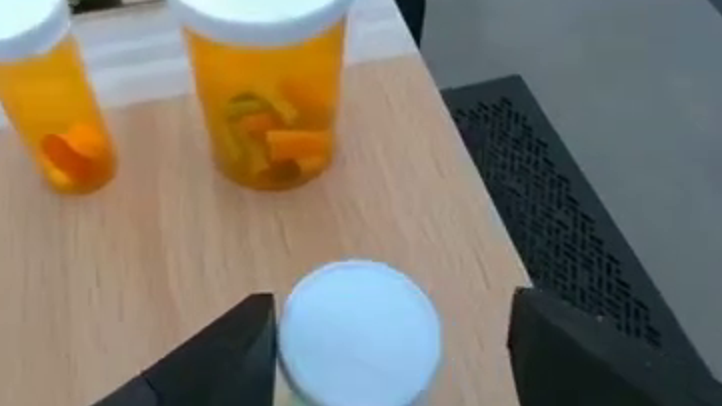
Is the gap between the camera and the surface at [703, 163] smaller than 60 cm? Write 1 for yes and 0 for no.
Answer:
0
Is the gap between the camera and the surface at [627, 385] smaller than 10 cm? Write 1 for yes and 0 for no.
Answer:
1
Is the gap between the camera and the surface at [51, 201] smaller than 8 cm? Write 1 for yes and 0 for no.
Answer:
0
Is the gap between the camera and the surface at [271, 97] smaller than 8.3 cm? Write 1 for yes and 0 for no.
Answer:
0
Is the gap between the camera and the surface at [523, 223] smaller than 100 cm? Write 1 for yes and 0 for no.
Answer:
1
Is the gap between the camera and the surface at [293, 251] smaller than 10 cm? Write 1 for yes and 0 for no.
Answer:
0
